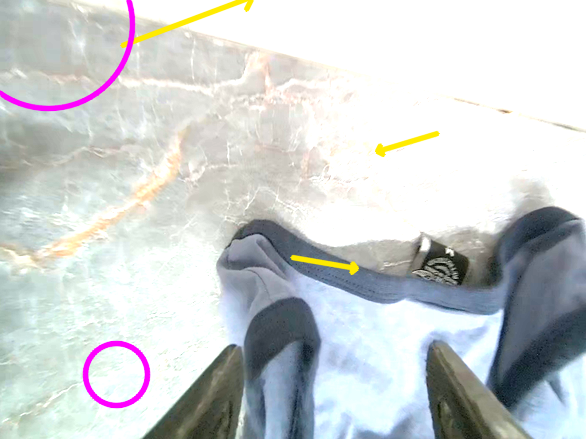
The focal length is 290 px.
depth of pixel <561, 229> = 16.8 cm.
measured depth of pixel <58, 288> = 15.4 cm.
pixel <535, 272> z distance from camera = 16.9 cm.
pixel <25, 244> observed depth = 15.3 cm.
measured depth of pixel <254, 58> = 16.9 cm.
